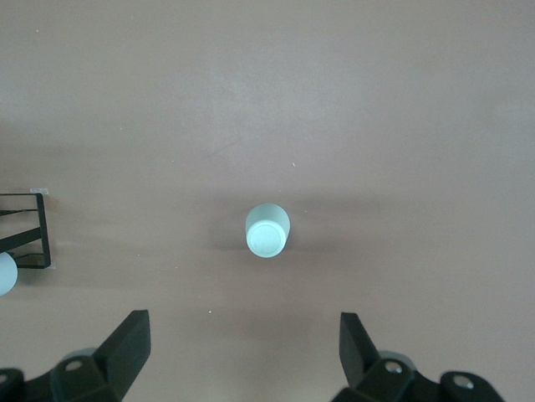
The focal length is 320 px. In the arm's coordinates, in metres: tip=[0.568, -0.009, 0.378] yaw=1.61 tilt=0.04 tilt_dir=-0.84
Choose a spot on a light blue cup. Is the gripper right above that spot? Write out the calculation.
Light blue cup: pixel (268, 221)
Spot straight below the gripper: (267, 208)
Gap right in the image ~ 0.003 m
Gap up in the image ~ -0.010 m
Image right, in the arm's axes = (cos(yaw), sin(yaw)) = (cos(1.61), sin(1.61)) = (-0.039, 0.999)
Image up, in the arm's axes = (-sin(yaw), cos(yaw)) = (-0.999, -0.039)
Move = gap right * image right + gap up * image up = 0.003 * (-0.039, 0.999) + (-0.010) * (-0.999, -0.039) = (0.010, 0.003) m
Target = tip + move = (0.568, -0.009) + (0.010, 0.003) = (0.578, -0.006) m
Distance to move = sqrt(0.010**2 + 0.003**2) = 0.010 m
Lined up (within 0.02 m)? 0.010 < 0.02, so yes
